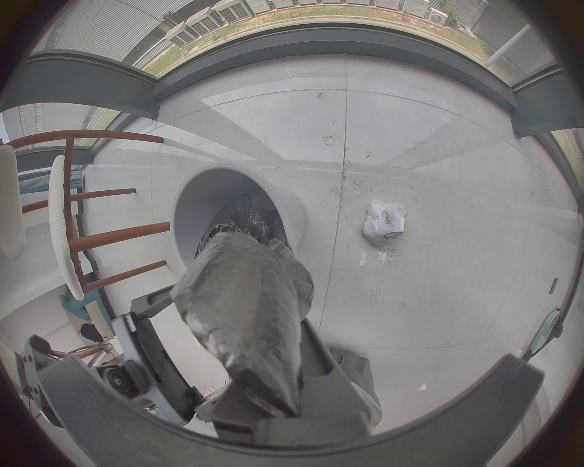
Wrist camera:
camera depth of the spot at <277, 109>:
37.1 cm
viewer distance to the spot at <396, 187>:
34.4 cm
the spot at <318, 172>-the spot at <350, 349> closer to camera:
the spot at <318, 172>
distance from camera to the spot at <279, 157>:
40.2 cm
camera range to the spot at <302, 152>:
38.4 cm
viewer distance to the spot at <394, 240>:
37.3 cm
